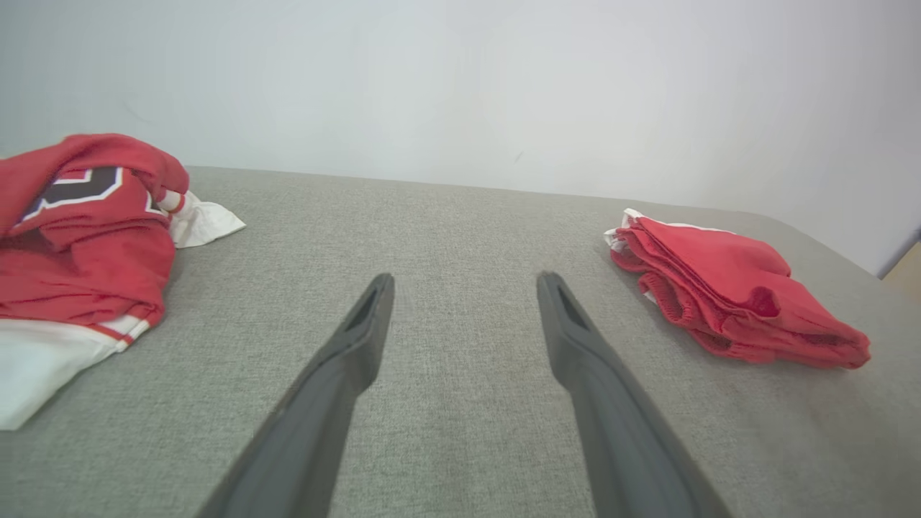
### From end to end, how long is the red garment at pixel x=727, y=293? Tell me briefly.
Somewhere around 0.183 meters.

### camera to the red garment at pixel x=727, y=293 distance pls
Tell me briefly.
Around 0.231 meters.

